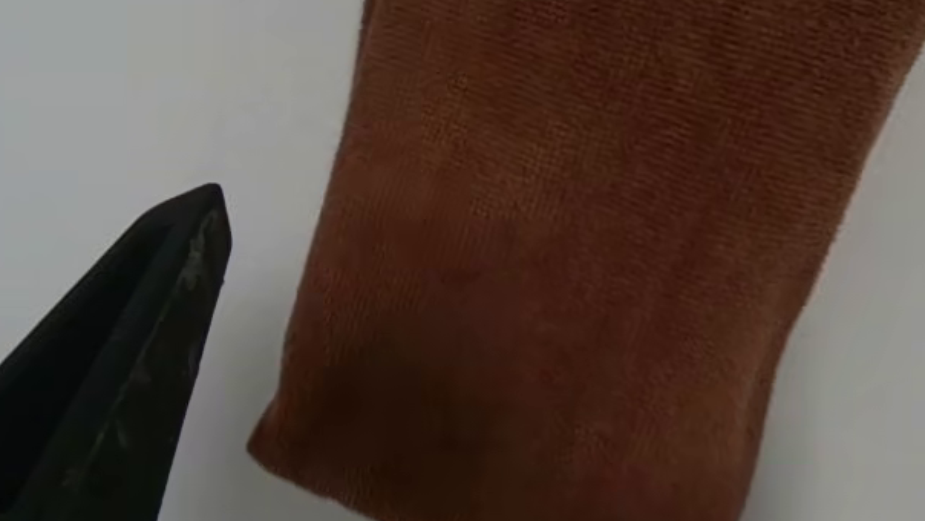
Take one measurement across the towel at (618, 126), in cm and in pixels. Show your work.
Actual size ≈ 9.3 cm
Edges: (361, 25), (843, 216)
Apparent size = √((843 − 361)² + (216 − 25)²) = 518 px
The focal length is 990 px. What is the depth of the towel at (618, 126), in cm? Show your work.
Depth = focal length × actual size ÷ apparent size = 990 × 9.3 ÷ 518 = 17.8 cm
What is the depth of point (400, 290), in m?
0.183
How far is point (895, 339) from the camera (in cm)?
19.6
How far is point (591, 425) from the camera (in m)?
0.174
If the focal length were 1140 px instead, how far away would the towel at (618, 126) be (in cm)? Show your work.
Depth = focal length × actual size ÷ apparent size = 1140 × 9.3 ÷ 518 = 20.5 cm
